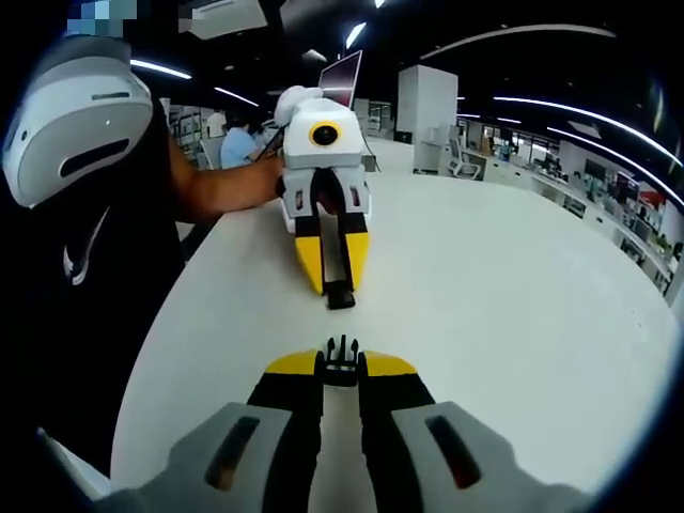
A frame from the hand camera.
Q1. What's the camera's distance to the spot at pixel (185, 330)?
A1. 5.4 in.

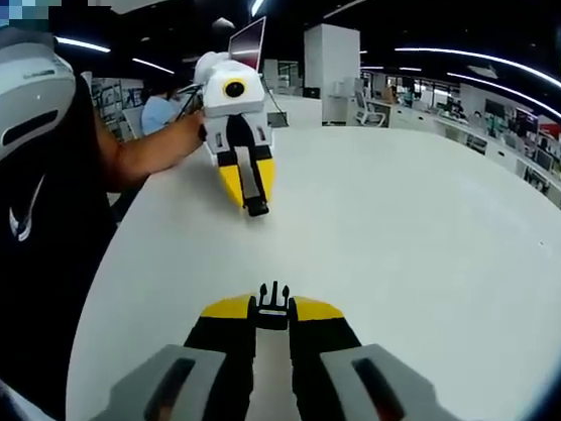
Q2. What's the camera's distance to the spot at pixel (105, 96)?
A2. 133.6 in.

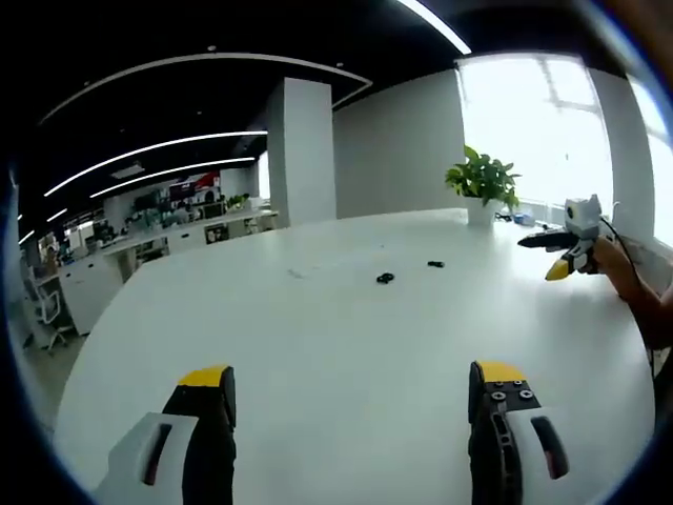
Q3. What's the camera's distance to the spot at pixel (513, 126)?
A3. 59.2 in.

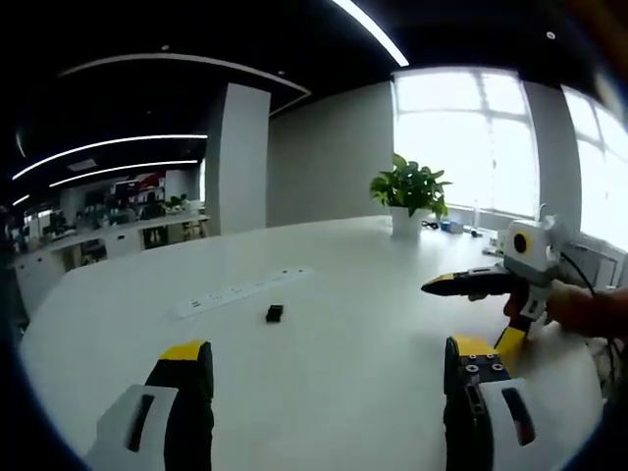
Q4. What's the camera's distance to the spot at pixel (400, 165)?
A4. 34.0 in.

